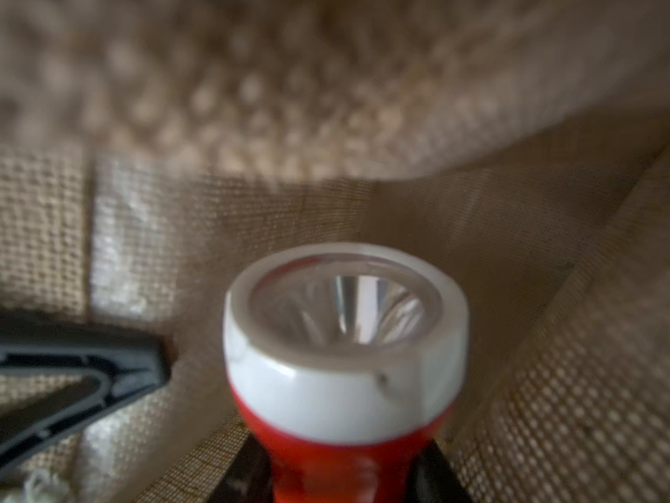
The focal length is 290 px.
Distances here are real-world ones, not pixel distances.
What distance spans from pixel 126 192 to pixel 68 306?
2.9cm

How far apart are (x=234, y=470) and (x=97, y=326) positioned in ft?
0.150

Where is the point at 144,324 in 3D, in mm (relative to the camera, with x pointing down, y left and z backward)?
(18, 50, -77)

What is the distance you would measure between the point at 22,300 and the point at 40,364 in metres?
0.014

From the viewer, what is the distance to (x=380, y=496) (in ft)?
0.206

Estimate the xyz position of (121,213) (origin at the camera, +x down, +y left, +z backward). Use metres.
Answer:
(-0.008, 0.046, -0.064)

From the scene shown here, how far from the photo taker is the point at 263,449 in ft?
0.230

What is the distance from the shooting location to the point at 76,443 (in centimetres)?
8.4

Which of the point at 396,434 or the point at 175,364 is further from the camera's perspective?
the point at 175,364

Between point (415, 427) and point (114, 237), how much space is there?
0.075 m

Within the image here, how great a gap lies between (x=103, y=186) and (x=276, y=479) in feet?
0.229

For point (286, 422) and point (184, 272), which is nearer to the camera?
point (286, 422)

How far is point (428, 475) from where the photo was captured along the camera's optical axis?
63mm

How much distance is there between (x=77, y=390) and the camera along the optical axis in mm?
76

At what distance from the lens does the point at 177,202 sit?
0.070 meters

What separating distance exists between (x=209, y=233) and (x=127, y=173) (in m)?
0.025

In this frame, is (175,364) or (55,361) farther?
(175,364)

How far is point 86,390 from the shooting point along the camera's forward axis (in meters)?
0.076

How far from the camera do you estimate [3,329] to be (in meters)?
0.061

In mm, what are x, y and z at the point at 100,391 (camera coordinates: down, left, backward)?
(33, 60, -75)

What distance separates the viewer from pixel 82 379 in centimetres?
7.7
